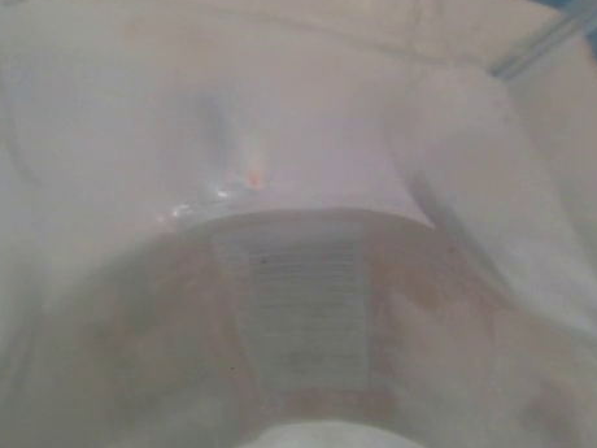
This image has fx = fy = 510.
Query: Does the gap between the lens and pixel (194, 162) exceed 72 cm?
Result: No
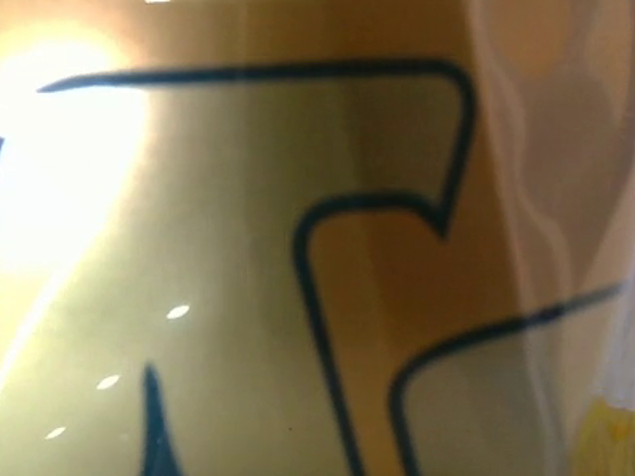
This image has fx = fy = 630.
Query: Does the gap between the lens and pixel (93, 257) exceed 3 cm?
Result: Yes
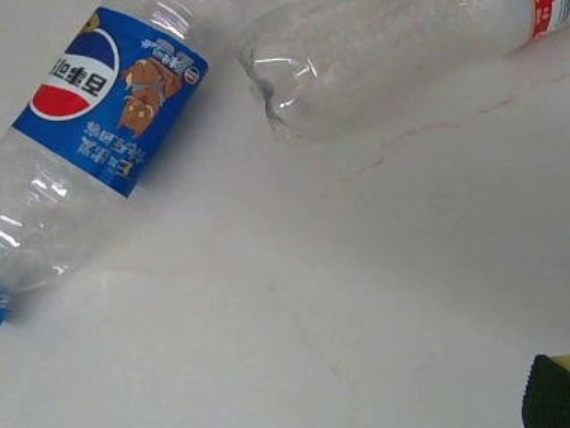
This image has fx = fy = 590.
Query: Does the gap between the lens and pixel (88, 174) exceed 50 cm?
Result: No
